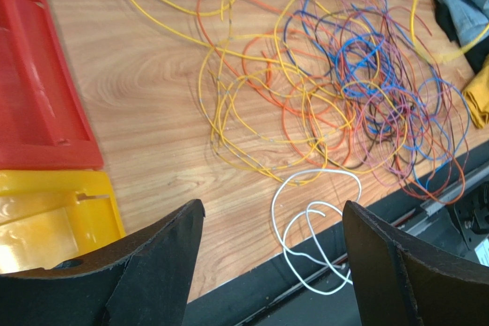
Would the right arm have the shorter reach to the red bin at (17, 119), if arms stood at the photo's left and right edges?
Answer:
No
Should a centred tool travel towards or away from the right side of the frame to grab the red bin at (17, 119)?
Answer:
Away from
